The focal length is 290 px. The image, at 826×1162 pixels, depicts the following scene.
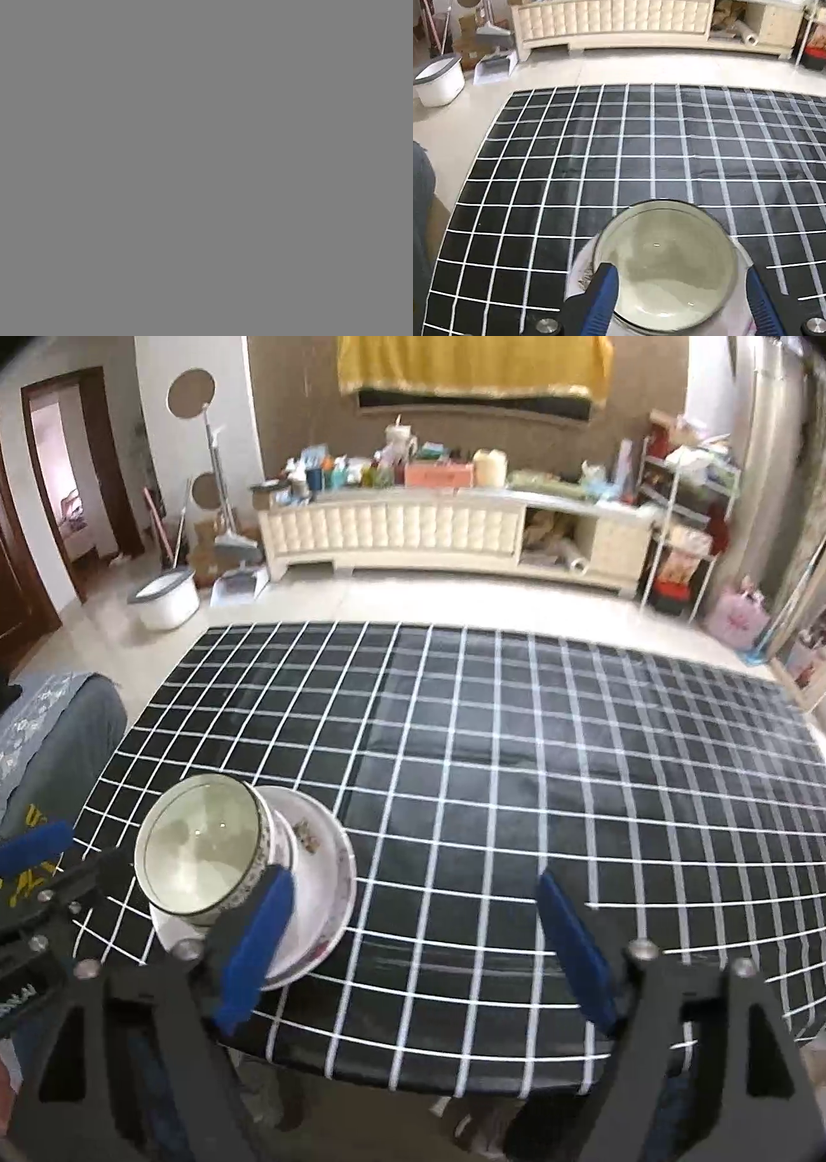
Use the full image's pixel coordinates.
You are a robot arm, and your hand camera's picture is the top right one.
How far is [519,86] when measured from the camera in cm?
150.0

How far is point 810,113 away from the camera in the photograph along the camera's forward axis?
1.711 feet

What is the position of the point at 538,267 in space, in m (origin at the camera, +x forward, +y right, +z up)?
(0.335, -0.104, -0.117)

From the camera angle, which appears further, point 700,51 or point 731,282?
point 700,51

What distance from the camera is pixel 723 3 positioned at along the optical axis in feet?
5.293

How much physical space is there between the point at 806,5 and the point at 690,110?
1620 mm

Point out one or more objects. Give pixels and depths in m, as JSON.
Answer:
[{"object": "table", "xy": [819, 168], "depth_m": 0.415}, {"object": "white bowl", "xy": [671, 277], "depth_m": 0.209}]

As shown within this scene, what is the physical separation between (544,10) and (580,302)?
1.741m

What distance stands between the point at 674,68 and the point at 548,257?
1.406 meters

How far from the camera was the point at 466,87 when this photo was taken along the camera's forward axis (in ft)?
5.167

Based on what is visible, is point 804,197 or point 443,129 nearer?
point 804,197

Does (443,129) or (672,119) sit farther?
(443,129)

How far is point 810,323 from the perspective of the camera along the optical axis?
0.062m

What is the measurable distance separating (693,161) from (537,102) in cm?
34.0

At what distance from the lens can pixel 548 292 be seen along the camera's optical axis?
1.021 ft

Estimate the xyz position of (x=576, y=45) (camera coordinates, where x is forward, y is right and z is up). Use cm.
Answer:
(165.8, -29.0, 73.8)

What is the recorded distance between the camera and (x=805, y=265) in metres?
0.300

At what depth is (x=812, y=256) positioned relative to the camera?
30.7 centimetres
